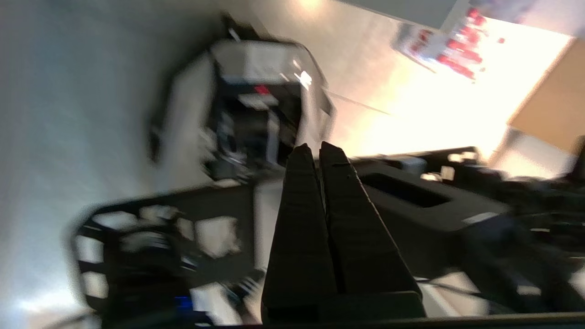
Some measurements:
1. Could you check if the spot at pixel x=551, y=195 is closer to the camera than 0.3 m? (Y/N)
N
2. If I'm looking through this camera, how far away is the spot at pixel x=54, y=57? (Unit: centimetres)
77.1
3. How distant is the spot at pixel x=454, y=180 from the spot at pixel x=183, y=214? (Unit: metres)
0.547
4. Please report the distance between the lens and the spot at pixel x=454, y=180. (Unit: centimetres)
63.4
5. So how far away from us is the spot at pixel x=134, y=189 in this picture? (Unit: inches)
42.0
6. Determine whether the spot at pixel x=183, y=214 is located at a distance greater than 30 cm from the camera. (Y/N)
Y
